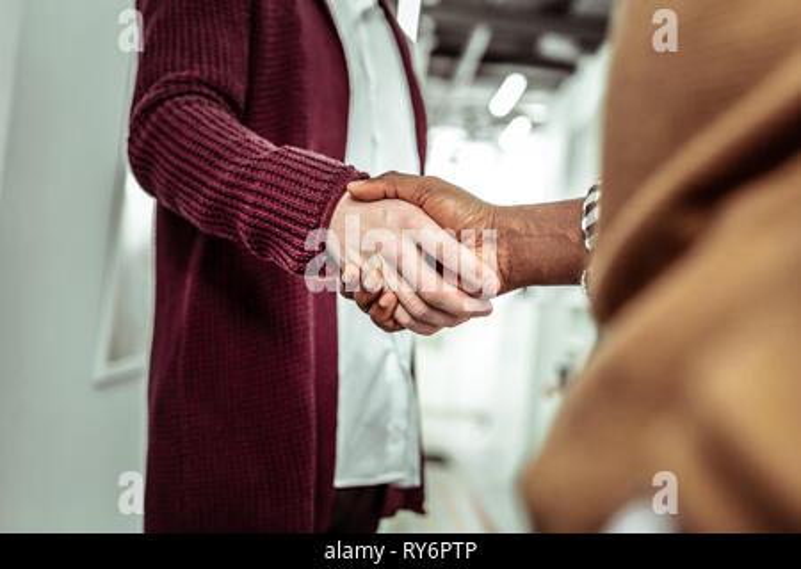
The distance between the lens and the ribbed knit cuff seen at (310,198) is 0.718 m.
